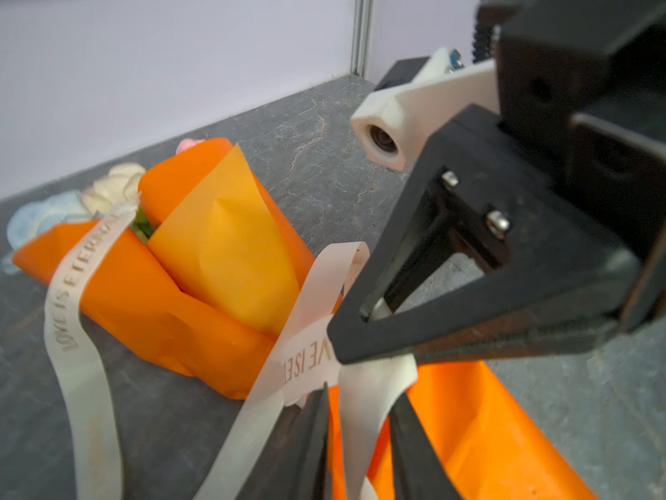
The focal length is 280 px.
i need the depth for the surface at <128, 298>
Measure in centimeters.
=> 20.9 centimeters.
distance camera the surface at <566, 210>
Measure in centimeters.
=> 5.8 centimeters.
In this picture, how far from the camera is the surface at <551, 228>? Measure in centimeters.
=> 6.0 centimeters.
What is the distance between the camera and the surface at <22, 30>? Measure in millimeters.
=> 336 millimeters.
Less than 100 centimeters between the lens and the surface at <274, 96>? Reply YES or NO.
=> YES.
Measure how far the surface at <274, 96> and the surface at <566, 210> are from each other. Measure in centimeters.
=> 64.0 centimeters.
